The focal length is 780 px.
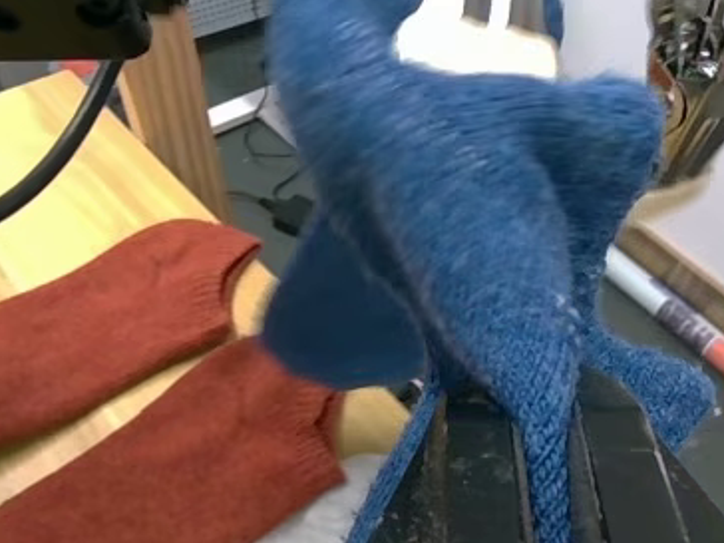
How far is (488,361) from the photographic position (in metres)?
0.076

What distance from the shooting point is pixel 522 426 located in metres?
0.072

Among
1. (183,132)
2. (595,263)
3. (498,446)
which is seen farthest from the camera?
(183,132)

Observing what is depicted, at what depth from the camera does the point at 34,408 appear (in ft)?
1.148

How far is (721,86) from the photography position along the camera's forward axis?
184 mm

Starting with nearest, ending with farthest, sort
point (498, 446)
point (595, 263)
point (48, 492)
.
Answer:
point (498, 446), point (595, 263), point (48, 492)

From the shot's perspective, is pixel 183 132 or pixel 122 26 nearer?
pixel 122 26

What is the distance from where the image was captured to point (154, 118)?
484mm

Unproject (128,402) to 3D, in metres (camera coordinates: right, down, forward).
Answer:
(-0.104, 0.059, 0.362)

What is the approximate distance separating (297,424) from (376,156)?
26.4cm

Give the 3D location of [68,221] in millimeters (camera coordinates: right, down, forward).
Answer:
(-154, -26, 434)

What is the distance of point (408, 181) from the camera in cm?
8.7

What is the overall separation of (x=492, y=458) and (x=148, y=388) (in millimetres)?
322

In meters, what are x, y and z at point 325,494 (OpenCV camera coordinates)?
(-0.015, 0.091, 0.317)

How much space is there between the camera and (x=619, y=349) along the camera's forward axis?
101mm

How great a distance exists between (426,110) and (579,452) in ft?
0.138

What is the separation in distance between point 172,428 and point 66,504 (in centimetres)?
5.0

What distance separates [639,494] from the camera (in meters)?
0.064

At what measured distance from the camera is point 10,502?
0.314m

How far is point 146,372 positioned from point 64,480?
0.064 metres

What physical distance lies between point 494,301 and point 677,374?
0.042m

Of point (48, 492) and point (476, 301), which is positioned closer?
point (476, 301)

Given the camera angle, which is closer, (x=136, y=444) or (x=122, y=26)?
(x=122, y=26)
